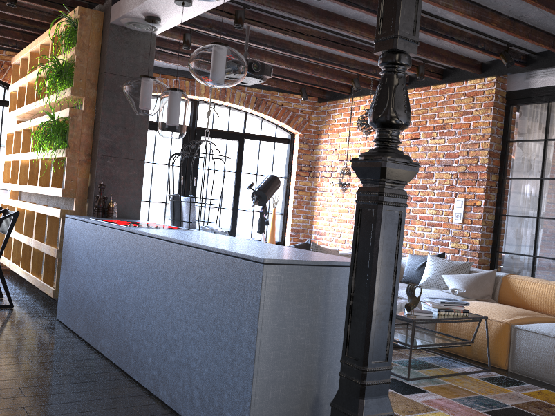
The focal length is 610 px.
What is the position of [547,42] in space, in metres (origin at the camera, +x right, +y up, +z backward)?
(2.26, 1.38, -5.12)

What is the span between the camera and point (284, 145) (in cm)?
4623

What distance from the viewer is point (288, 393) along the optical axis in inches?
99.0

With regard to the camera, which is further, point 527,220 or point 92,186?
point 527,220

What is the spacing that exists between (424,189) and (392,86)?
15.3 feet

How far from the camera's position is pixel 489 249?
6.24 metres

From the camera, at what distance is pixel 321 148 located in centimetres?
848

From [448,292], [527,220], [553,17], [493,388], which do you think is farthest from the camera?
[527,220]

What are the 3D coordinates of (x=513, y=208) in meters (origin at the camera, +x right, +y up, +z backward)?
(2.36, 0.00, -6.09)

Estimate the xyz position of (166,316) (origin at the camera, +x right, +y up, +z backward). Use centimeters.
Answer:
(-57, -56, -314)

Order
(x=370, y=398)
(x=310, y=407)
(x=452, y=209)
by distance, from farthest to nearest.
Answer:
(x=452, y=209)
(x=310, y=407)
(x=370, y=398)

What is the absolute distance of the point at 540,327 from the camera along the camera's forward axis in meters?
4.40

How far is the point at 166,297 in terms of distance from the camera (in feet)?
10.4

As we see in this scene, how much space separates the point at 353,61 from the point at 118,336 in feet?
13.7

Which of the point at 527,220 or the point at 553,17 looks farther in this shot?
the point at 527,220

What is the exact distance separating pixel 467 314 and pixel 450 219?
2.33m

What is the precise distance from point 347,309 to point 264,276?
0.35m

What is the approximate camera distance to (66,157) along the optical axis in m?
5.03

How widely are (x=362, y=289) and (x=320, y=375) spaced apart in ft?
1.62

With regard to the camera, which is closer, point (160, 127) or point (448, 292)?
point (160, 127)

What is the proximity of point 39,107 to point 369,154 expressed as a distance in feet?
14.9

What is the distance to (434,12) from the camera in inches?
194

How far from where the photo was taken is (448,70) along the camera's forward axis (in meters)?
6.61
